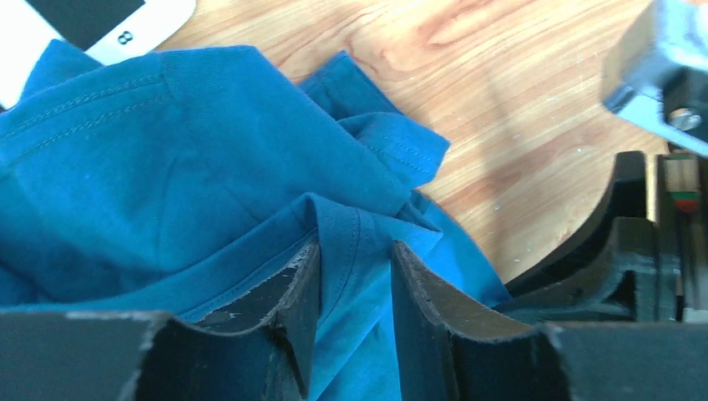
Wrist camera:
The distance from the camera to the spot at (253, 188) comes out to 14.7 centimetres.
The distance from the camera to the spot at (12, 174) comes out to 12.7 centimetres.
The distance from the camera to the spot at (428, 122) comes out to 20.4 centimetres.
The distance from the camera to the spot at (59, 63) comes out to 13.9 centimetres.
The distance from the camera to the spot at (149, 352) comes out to 3.3 centimetres.
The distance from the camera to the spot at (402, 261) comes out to 12.2 centimetres.
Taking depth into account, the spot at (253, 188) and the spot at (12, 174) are 8.3 centimetres apart.
